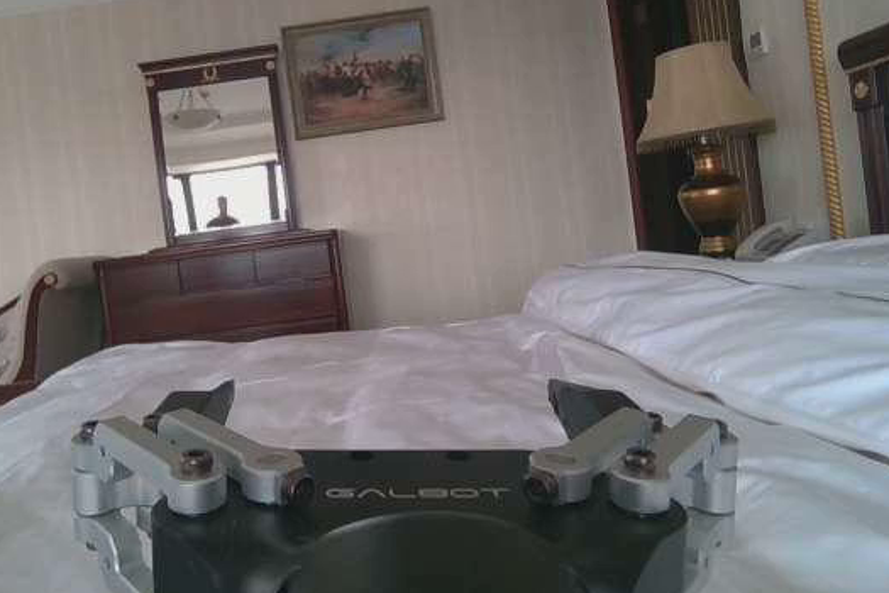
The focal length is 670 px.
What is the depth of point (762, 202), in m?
2.348
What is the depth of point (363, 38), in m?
3.550
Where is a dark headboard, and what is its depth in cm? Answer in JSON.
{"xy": [874, 58], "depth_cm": 167.6}
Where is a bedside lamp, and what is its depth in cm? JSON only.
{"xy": [701, 104], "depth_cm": 214.6}
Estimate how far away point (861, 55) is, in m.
1.713
